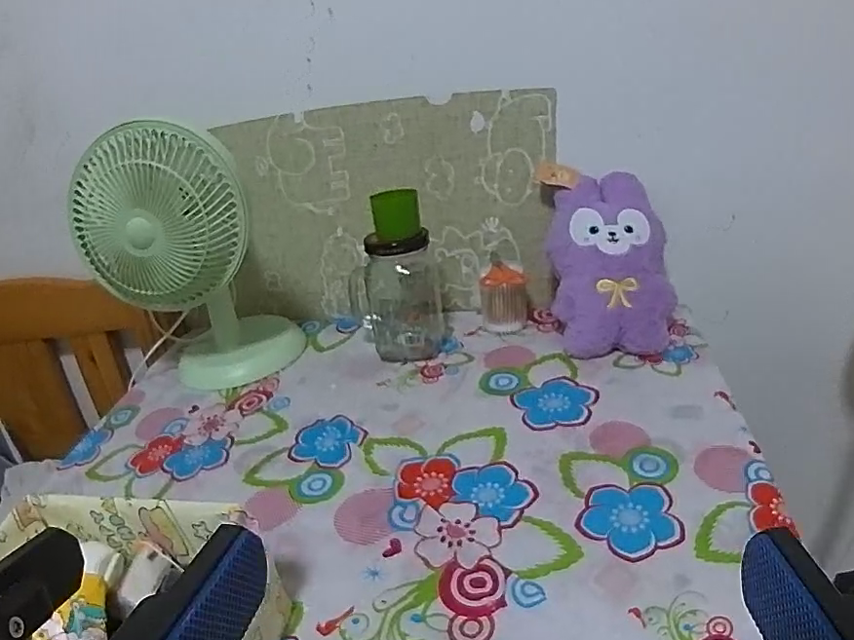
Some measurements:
Question: If the image were mirrored left to right before planning, on which side, right or left, would the purple plush appear?
Answer: left

Question: After a quarter turn to the right, which edge would the purple plush be closer to, the top or bottom?
Answer: bottom

